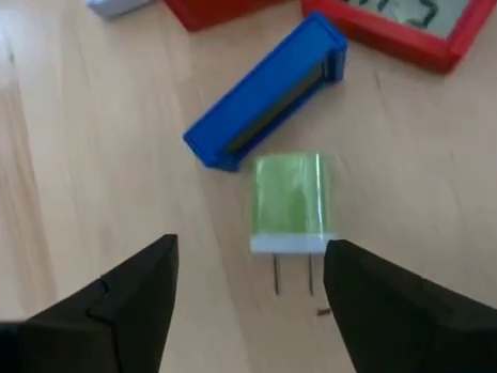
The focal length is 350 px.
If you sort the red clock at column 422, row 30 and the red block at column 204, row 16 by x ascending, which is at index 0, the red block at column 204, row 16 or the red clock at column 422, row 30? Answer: the red block
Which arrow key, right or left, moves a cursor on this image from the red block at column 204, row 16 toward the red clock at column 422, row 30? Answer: right
